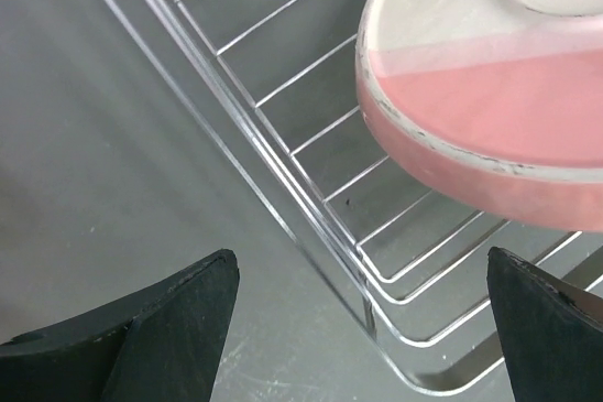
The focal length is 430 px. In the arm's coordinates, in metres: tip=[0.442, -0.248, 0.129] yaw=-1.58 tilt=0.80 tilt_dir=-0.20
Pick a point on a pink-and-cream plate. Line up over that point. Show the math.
Pink-and-cream plate: pixel (570, 131)
Where the gripper would land: (328, 222)
Gap right in the image ≈ 0.055 m
Gap up in the image ≈ 0.042 m
Image right, in the arm's axes = (cos(yaw), sin(yaw)) = (cos(-1.58), sin(-1.58)) = (-0.009, -1.000)
Image up, in the arm's axes = (-sin(yaw), cos(yaw)) = (1.000, -0.009)
Move = gap right * image right + gap up * image up = 0.055 * (-0.009, -1.000) + 0.042 * (1.000, -0.009) = (0.042, -0.055) m
New position = tip + move = (0.442, -0.248) + (0.042, -0.055) = (0.484, -0.303) m
Length of the move = sqrt(0.042^2 + (-0.055)^2) = 0.069 m
Lined up already (within 0.02 m)? 0.069 >= 0.02, so no
